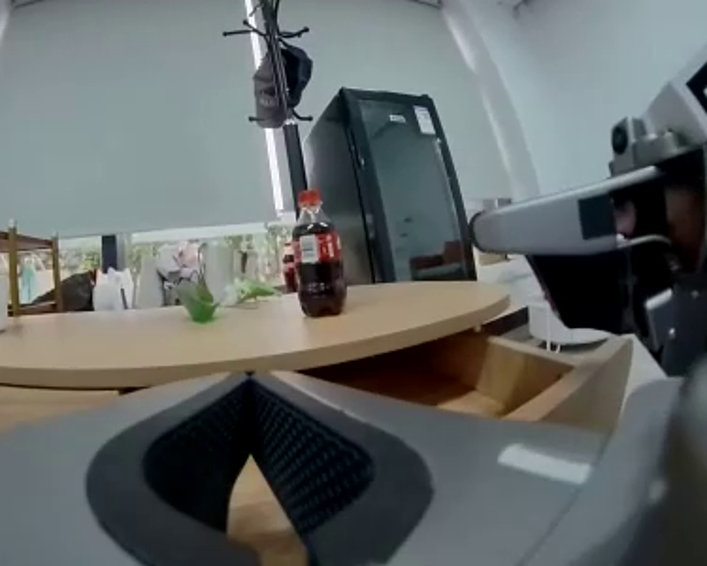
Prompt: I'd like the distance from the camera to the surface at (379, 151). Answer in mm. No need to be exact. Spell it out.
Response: eight hundred forty-two millimetres

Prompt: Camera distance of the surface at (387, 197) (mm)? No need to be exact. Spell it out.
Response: eight hundred forty-six millimetres

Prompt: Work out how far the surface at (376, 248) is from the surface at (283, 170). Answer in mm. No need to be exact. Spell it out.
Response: seven hundred eighty-eight millimetres

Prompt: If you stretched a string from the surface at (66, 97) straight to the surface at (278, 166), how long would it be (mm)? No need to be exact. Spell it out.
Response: one thousand two hundred fifty-two millimetres

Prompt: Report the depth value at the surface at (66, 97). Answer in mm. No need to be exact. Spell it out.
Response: seven hundred seventy-three millimetres

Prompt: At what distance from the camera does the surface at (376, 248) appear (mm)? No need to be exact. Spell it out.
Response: eight hundred thirty-one millimetres

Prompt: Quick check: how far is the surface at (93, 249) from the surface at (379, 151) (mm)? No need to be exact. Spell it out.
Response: one thousand four hundred twenty-one millimetres

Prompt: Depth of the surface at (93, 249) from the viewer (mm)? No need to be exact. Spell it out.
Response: one thousand thirty-four millimetres

